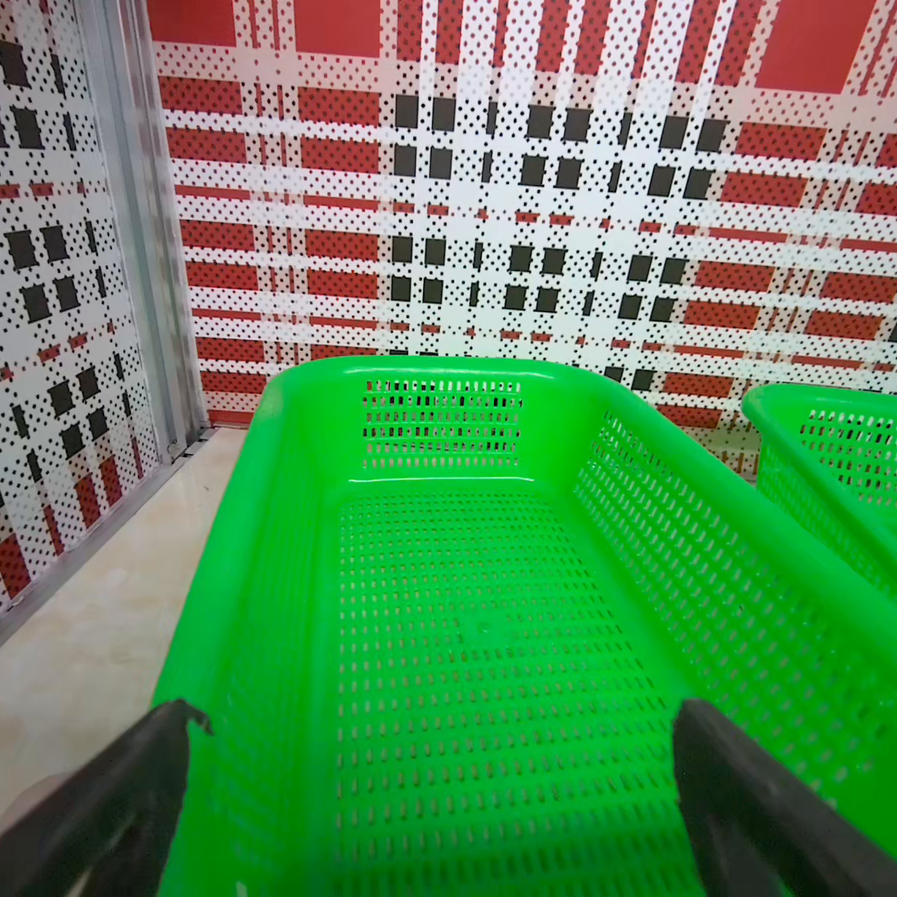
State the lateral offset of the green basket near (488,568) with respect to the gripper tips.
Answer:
Maybe 4.1 cm to the right.
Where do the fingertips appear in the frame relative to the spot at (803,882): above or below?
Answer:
In the frame, the fingertips are above the spot at (803,882).
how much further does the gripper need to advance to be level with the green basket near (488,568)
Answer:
20.7 cm ahead.
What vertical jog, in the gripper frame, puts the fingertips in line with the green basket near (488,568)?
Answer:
Go 13.7 cm down.
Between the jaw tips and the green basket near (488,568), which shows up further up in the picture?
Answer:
In the picture, the green basket near (488,568) appears further up.
